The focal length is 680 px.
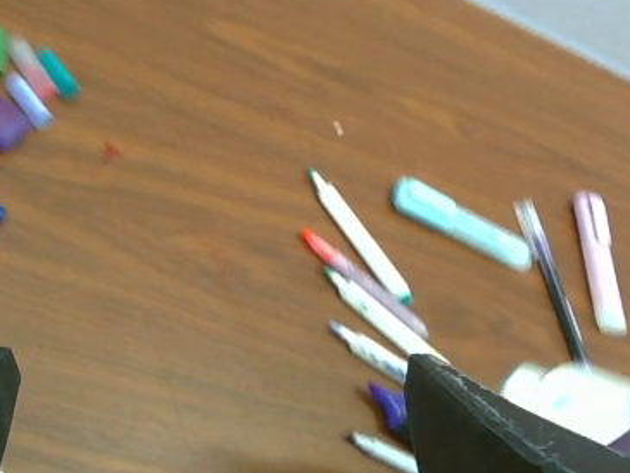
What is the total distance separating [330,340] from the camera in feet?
1.389

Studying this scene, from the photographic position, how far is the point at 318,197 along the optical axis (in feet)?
1.526

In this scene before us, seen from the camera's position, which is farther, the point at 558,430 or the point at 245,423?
the point at 245,423

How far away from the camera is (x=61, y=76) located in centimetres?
39.3

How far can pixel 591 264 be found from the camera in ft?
1.853

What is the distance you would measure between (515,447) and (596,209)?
1.748 ft

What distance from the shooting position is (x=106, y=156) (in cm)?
39.9

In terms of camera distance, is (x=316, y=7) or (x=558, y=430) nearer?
(x=558, y=430)

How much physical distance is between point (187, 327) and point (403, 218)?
0.190 metres

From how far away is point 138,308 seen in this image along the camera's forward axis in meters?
0.370

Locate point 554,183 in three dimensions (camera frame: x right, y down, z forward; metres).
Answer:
(0.203, -0.044, 0.598)

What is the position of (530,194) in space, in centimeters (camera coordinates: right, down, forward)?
(17.7, -3.4, 57.6)

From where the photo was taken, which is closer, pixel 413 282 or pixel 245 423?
pixel 245 423

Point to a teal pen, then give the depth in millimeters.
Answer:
(459, 221), 502 millimeters

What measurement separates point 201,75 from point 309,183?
4.15 inches

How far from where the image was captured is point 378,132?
1.706 ft

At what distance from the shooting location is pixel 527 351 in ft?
1.642

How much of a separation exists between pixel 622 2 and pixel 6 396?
0.673 metres
